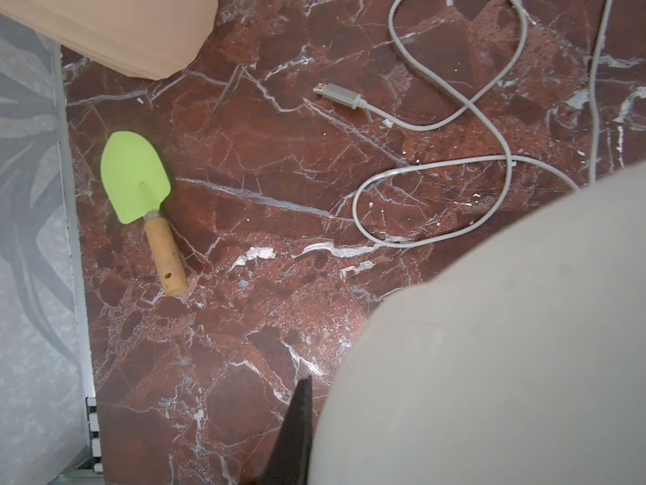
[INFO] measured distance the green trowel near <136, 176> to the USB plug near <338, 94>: 0.237 metres
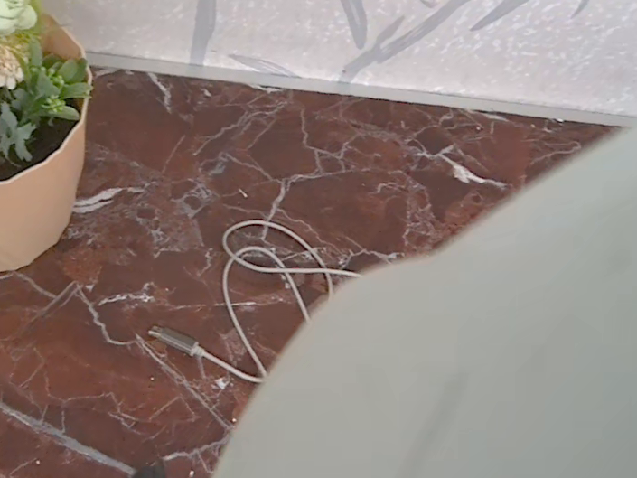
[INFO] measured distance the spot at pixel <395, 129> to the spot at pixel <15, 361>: 0.517 metres
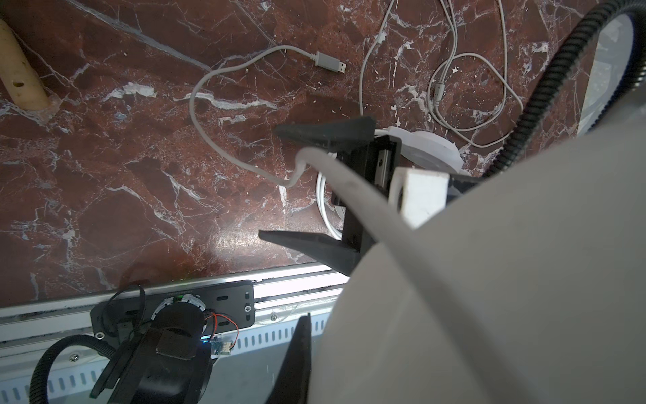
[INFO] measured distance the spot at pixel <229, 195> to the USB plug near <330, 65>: 0.231 metres
